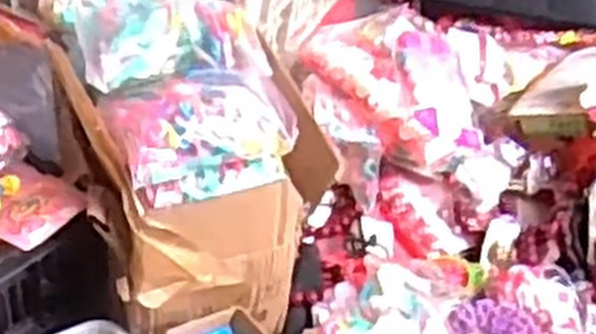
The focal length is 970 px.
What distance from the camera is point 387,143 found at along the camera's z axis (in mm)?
1095

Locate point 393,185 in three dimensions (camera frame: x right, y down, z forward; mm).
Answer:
(109, 22, 1148)

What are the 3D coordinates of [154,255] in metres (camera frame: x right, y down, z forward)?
(-0.112, 0.069, 0.746)

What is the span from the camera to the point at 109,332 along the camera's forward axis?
85.7 centimetres

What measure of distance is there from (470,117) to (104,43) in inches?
20.00

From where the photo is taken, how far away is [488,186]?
44.21 inches

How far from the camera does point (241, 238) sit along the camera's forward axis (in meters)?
0.78

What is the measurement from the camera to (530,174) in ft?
3.78

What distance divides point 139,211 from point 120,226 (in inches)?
1.15

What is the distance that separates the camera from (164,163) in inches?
29.03

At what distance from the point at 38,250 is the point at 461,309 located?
0.43 meters

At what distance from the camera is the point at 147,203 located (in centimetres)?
74.1

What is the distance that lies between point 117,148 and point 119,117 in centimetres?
2.9

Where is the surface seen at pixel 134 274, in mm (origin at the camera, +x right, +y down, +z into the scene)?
(-128, 85, 749)

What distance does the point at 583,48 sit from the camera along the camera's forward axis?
130.0 cm

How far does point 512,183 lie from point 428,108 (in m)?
0.15

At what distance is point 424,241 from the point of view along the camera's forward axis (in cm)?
108.1
